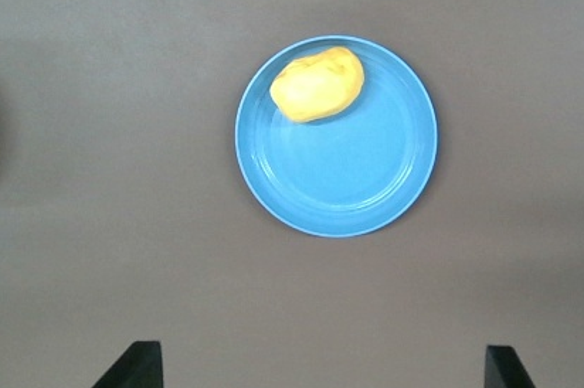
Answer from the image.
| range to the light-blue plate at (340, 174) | 56.0 centimeters. |
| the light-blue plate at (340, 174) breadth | 20.0 centimeters. |
